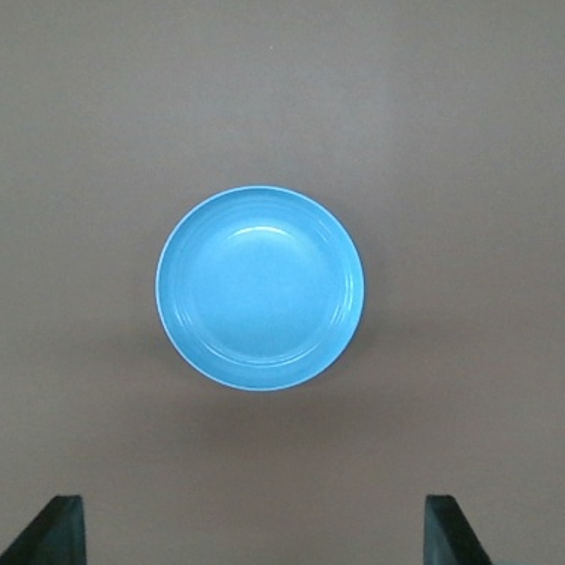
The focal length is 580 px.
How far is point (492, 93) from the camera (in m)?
0.552
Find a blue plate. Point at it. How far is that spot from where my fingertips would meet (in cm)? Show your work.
Where the fingertips would meet: pixel (256, 508), depth ~ 16.4 cm
Blue plate: pixel (260, 279), depth ~ 56.9 cm
Forward = object depth - fingertip depth = 56.9 - 16.4 = 40.5 cm
Right of the fingertips ~ -2.1 cm
Down from the fingertips ~ -7.2 cm
Distance = sqrt(forward**2 + right**2 + down**2) = sqrt(40.5**2 + (-2.1)**2 + (-7.2)**2) = 41.2 cm
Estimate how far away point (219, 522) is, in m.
0.610
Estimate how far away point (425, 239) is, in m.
0.571
